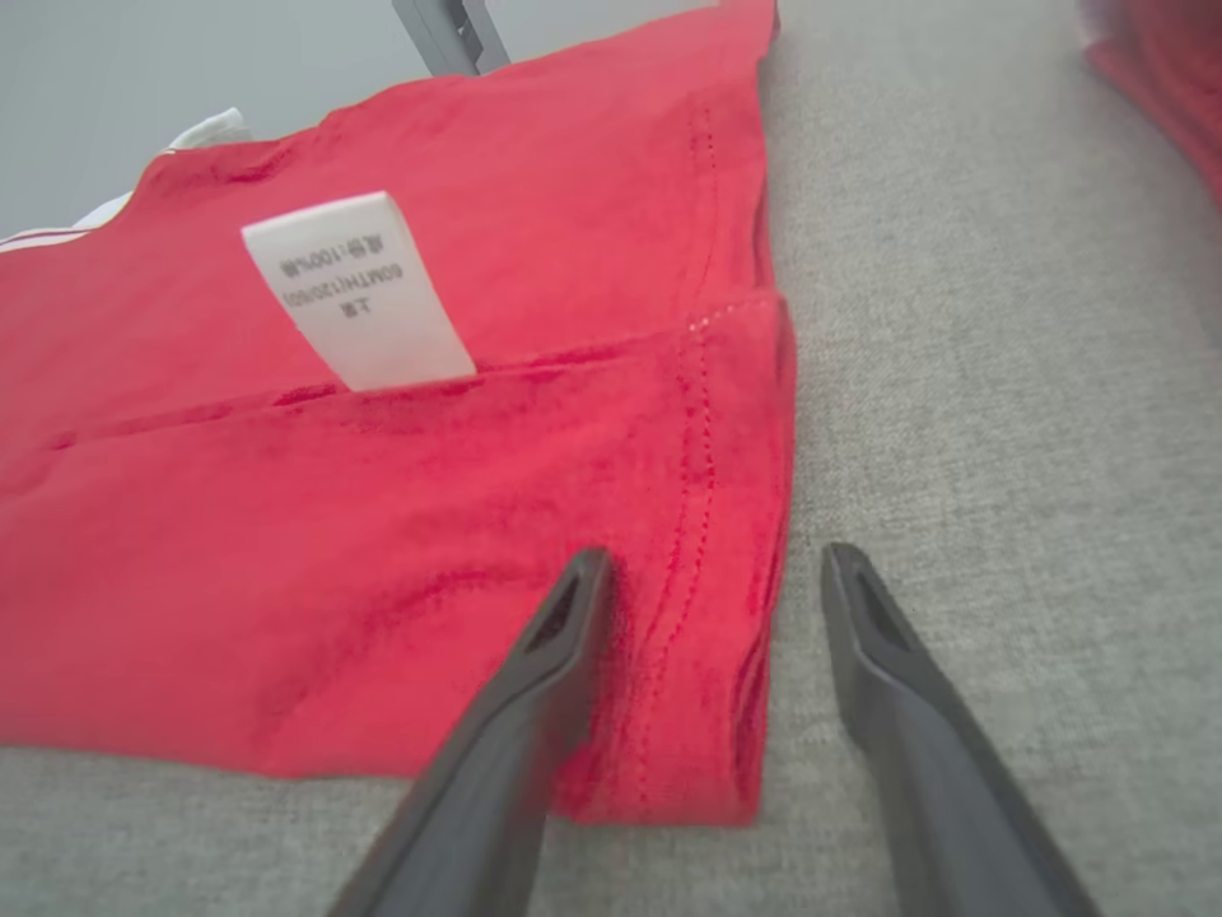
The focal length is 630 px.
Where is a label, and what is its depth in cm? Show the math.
Position in the image: (357, 291)
Endpoints: (313, 207), (397, 385)
Size in pixels = √((397 - 313)² + (385 - 207)²) = 197 px
True size ≈ 3.1 cm
Depth = focal length · true size / size in pixels = 630 · 3.1 / 197 = 9.9 cm
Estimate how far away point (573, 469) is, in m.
0.11
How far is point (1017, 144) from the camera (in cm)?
13.3
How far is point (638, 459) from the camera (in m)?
0.11
